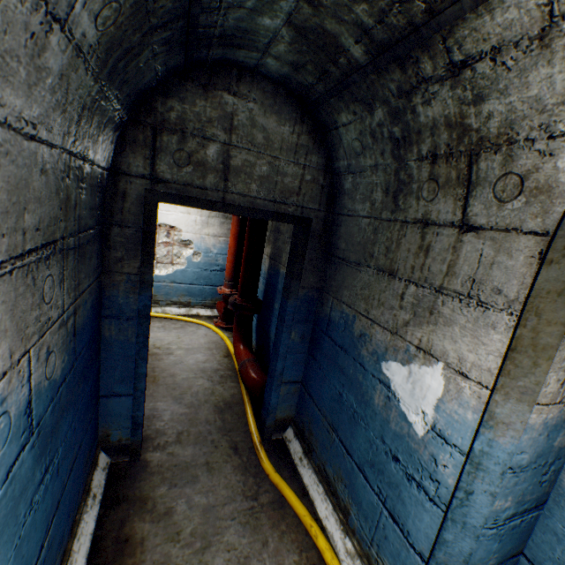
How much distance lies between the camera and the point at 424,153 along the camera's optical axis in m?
1.46

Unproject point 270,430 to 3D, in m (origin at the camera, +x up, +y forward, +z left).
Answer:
(-1.45, 2.78, 0.12)

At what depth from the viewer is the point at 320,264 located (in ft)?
8.22

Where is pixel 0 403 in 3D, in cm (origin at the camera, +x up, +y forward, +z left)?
(-34, 80, 80)

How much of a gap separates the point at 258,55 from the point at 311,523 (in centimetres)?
315

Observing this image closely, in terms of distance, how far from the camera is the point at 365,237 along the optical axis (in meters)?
2.02

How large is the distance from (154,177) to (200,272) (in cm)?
371

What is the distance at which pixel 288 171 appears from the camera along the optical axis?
219 centimetres

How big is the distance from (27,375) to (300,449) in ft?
7.62

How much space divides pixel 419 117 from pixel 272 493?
9.14 feet

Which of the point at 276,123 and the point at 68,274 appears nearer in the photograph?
the point at 68,274

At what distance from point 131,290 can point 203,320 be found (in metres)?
3.54

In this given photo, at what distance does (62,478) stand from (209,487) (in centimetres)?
119

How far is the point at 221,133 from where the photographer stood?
1956 millimetres

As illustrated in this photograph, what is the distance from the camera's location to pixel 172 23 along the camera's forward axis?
124cm

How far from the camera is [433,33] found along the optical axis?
1.08 m

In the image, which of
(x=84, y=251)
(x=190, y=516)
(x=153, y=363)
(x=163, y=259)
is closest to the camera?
(x=84, y=251)

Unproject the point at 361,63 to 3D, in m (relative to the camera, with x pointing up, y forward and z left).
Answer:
(1.11, 1.43, -0.40)

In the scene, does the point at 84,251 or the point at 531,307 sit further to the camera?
the point at 84,251

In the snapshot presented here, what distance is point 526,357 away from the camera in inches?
43.9

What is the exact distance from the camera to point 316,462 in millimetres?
2416

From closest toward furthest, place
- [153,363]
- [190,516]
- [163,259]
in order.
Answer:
[190,516] < [153,363] < [163,259]

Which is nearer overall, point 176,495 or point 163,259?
point 176,495
